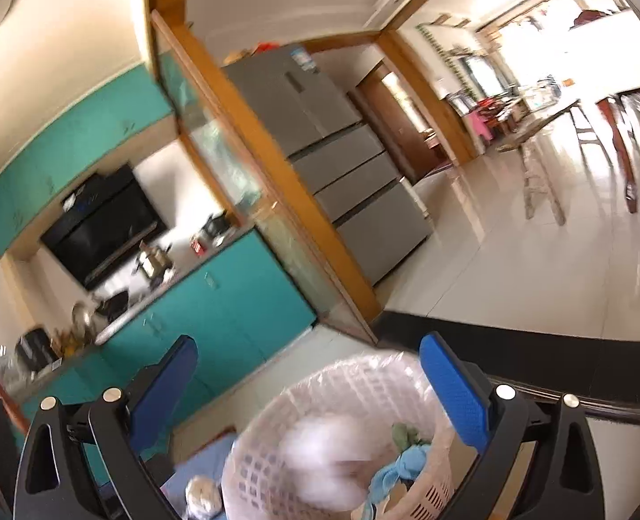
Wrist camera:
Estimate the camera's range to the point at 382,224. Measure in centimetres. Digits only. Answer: 177.4
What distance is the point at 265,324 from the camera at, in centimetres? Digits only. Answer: 162.8
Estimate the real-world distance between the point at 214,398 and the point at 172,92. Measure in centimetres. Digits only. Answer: 203.6
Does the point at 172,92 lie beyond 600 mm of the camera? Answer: Yes.
